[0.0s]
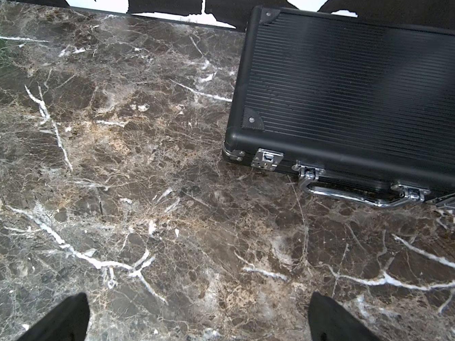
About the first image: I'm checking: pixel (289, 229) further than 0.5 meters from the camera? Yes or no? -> No
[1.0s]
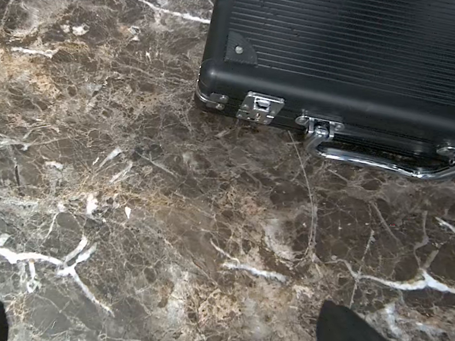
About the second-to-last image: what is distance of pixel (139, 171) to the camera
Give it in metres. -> 0.285
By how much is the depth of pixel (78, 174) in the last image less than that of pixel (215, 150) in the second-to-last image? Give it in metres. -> 0.052
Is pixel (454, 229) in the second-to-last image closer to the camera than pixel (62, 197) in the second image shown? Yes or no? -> No
